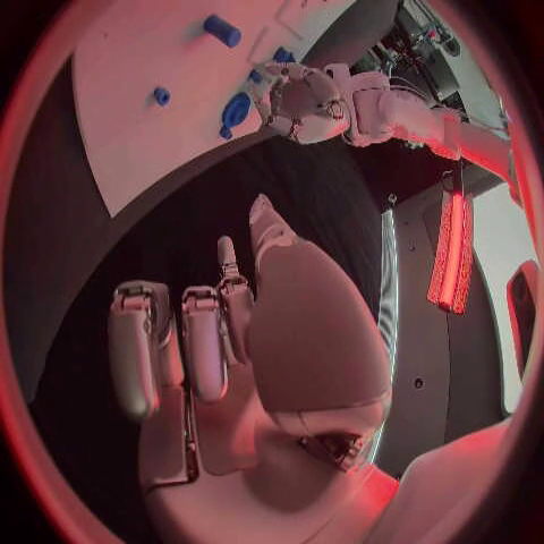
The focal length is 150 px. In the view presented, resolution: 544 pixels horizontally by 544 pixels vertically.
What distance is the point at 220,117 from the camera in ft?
0.686

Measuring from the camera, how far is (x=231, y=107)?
199 mm

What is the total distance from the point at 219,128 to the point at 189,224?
17.7cm

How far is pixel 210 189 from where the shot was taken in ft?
1.149

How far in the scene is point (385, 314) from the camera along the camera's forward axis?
1608mm

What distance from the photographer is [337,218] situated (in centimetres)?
127.5

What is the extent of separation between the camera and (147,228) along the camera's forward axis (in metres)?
0.245

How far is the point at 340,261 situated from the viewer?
119.9cm

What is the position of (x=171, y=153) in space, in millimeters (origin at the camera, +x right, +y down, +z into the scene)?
(-151, -147, 182)

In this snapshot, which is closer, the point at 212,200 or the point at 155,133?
the point at 155,133

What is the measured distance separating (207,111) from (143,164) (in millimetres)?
116

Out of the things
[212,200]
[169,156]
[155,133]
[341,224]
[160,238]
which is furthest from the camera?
[341,224]

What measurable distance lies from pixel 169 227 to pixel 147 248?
0.059 m

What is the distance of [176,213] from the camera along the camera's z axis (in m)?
0.289

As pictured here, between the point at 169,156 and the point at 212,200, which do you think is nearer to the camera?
the point at 169,156

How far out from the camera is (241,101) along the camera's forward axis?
20.1 centimetres

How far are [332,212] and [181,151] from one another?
128.1 cm

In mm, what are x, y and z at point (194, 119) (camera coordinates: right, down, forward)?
(-110, -180, 167)

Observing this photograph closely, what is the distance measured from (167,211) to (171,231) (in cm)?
3.8

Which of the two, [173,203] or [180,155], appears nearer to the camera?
[180,155]

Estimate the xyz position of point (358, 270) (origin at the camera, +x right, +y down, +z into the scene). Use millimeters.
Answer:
(951, -4, 1449)

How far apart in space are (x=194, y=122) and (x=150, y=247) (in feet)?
0.671

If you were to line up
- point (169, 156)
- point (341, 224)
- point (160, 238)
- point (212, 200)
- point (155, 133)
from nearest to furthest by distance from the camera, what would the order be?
point (155, 133), point (169, 156), point (160, 238), point (212, 200), point (341, 224)
